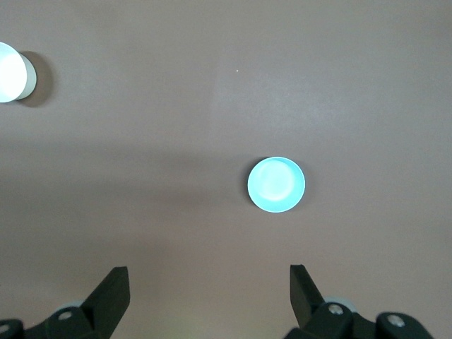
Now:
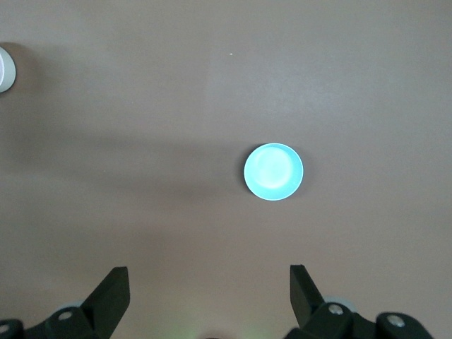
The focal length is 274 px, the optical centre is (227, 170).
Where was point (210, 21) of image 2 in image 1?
[218, 39]
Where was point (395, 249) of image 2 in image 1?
[394, 263]
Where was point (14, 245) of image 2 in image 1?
[17, 252]
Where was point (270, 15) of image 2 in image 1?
[275, 35]
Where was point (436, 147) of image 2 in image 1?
[433, 164]
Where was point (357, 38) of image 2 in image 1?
[357, 58]
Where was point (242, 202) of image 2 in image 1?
[245, 213]
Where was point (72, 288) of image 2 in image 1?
[73, 296]
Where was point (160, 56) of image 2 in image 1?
[169, 71]
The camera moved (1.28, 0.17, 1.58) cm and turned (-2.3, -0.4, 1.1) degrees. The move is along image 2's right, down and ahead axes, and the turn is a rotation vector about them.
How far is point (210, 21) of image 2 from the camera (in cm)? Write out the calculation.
Match in image 1: (218, 39)
Lens distortion: small
Without the rotation = (218, 39) rotated by (2.3, 0.4, -1.1) degrees = (217, 25)
Disparity in x = 217 - 210 = 7 px, too small to triangulate
Estimated depth ≈ 54.3 cm
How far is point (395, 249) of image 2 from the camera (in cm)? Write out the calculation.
Match in image 1: (394, 263)
Lens distortion: small
Without the rotation = (394, 263) rotated by (2.3, 0.4, -1.1) degrees = (396, 248)
Disparity in x = 396 - 395 = 1 px, too small to triangulate
Estimated depth ≈ 61.7 cm
